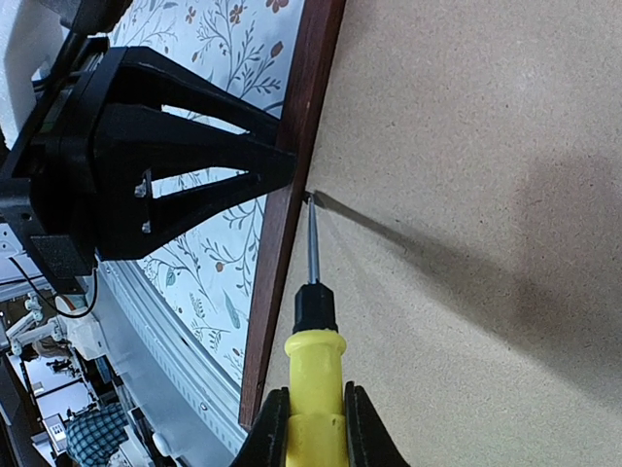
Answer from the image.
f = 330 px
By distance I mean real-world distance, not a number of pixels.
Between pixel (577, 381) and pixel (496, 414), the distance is 0.037 m.
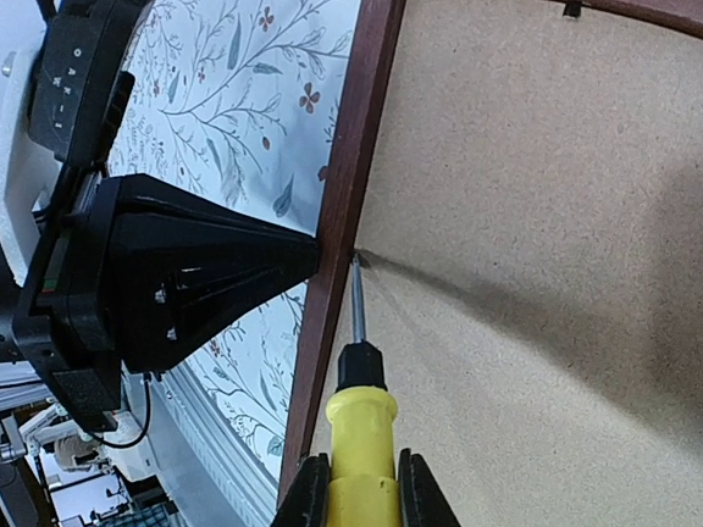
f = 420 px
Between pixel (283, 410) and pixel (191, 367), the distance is 0.170 m.
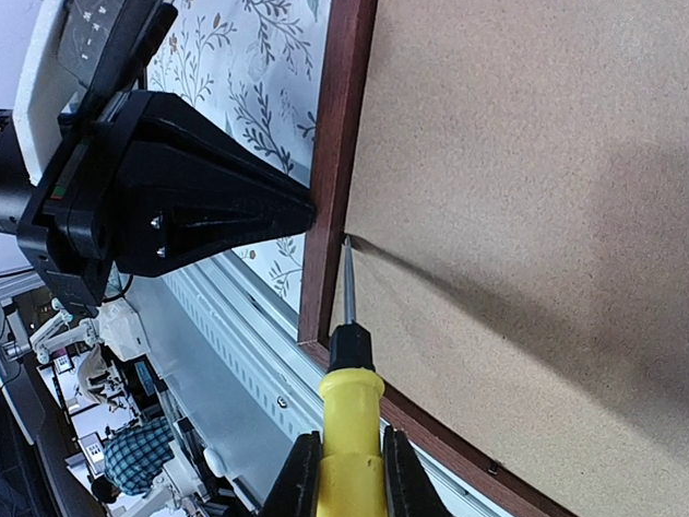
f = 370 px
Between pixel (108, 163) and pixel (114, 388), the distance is 4.046 m.
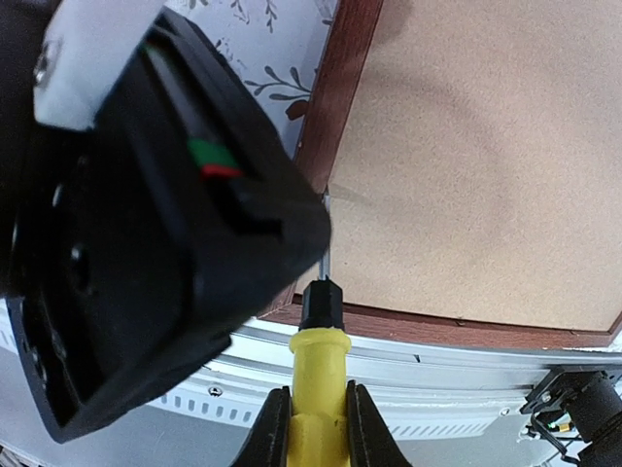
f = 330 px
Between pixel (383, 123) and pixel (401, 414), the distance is 0.229 m.
